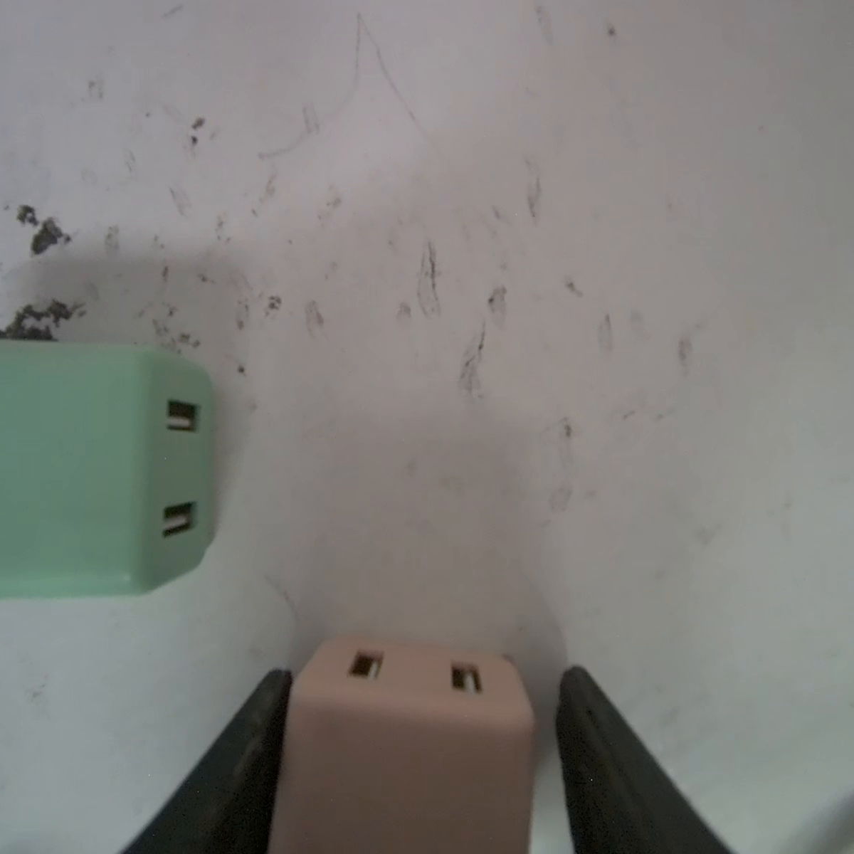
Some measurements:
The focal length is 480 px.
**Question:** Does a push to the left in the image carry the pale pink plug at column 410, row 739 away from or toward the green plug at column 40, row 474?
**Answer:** Toward.

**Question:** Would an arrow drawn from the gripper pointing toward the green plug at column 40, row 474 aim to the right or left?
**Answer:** Left.

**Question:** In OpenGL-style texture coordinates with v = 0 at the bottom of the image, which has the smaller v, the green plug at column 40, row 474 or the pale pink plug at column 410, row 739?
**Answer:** The pale pink plug.

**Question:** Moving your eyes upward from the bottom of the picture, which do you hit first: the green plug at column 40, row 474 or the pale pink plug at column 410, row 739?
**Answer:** The pale pink plug.

